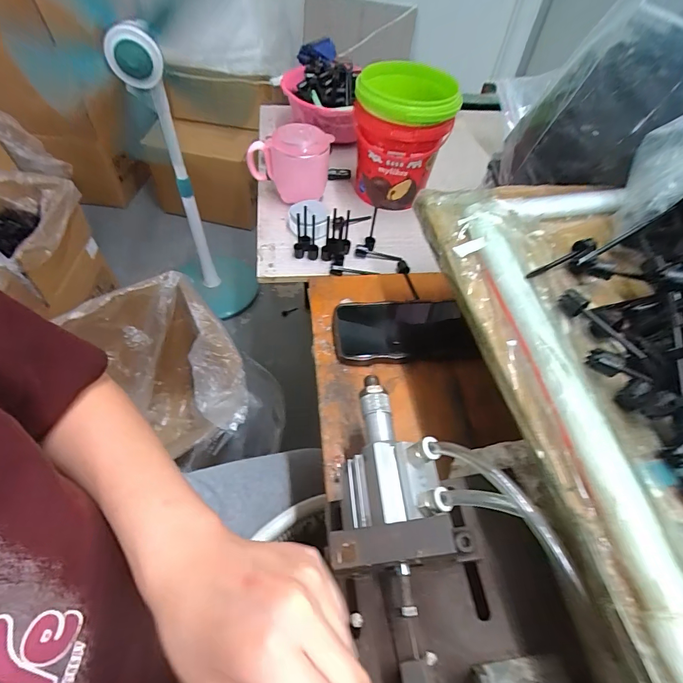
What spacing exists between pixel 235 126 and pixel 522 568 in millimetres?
1610

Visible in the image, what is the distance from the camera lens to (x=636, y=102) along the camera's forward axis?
0.35 meters

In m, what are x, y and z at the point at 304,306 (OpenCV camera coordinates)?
(-0.132, -0.125, 1.370)

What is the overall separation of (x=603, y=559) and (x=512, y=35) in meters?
1.92

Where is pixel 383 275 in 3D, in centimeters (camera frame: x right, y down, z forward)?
(5.4, -8.5, 49.4)

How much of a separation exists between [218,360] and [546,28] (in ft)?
5.60

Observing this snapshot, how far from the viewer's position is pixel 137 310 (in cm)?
84.3

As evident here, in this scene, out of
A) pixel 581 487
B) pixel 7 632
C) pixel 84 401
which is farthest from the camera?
pixel 84 401

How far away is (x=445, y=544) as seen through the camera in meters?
0.21

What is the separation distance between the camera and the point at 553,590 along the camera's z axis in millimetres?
242

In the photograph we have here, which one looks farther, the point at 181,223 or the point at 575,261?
the point at 181,223

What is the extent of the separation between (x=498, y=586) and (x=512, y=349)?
0.15 metres

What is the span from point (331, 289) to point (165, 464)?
0.28 metres

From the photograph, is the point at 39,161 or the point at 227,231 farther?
the point at 227,231

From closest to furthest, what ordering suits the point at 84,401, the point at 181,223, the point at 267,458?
1. the point at 84,401
2. the point at 267,458
3. the point at 181,223

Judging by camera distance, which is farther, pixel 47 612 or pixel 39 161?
pixel 39 161

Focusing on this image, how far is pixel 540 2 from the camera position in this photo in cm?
135.3

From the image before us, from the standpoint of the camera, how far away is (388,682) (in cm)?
23.8

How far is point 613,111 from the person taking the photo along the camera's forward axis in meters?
0.37

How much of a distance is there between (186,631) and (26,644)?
0.07 meters

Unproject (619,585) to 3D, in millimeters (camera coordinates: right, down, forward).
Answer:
(129, 113, 178)

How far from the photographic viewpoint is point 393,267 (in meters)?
0.51

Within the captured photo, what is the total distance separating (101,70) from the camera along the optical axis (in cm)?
122.3
